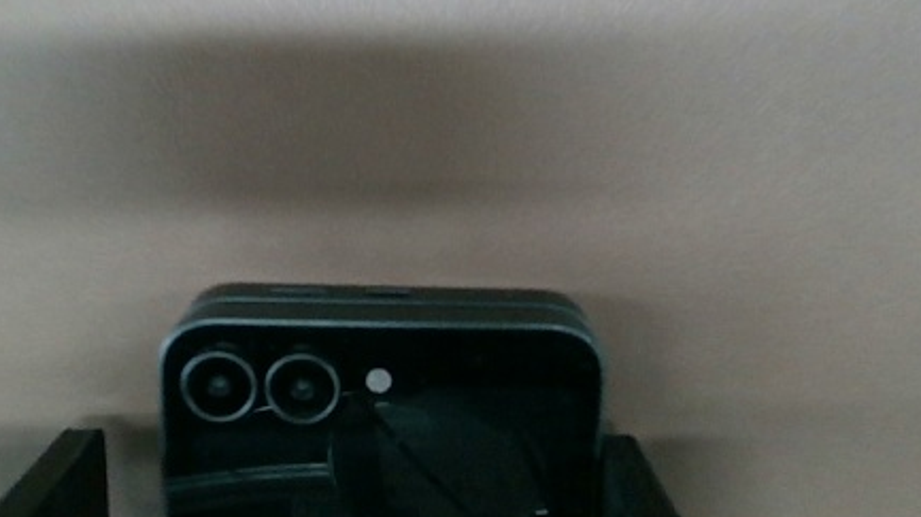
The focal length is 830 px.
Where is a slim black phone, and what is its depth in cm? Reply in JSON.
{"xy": [383, 449], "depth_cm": 13.3}
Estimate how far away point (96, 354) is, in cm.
14.5
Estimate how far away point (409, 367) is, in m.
0.13
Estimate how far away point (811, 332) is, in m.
0.14
